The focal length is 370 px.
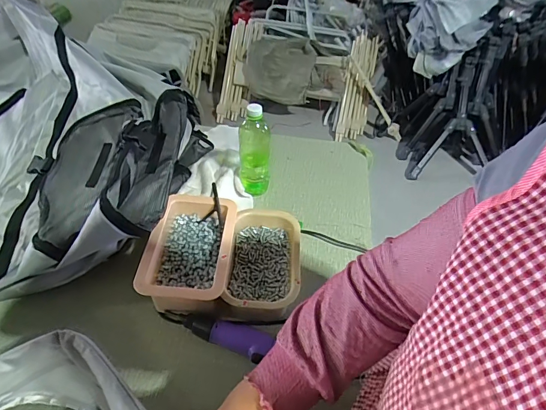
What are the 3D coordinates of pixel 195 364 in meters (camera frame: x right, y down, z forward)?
(-0.119, 0.245, 0.574)

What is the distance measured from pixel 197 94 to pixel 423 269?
266.3cm

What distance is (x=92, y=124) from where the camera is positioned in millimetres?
679

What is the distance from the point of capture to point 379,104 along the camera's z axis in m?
2.75

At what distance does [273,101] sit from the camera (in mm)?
2538

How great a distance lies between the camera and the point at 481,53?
7.163ft

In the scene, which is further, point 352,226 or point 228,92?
point 228,92

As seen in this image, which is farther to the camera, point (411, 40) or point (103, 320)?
point (411, 40)

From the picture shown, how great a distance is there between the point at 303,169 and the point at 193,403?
56.7 cm

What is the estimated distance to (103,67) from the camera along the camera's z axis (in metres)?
0.73

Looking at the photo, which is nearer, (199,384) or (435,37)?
(199,384)

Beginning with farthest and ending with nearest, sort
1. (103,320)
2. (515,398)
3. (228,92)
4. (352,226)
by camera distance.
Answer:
(228,92) → (352,226) → (103,320) → (515,398)

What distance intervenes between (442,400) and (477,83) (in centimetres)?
248.1

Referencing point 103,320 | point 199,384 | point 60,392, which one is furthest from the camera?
point 103,320

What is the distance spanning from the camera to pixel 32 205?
0.62 metres

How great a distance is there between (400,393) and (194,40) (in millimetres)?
2714

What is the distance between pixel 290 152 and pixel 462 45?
174.6cm

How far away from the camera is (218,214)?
68.2cm

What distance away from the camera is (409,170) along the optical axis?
2.27 m

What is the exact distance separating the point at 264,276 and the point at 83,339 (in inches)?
13.34

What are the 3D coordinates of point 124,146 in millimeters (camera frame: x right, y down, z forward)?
(-239, -93, 598)

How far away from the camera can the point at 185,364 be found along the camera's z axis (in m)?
0.57

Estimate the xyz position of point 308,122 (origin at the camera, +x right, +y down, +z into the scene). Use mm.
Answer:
(249, -582, 2625)
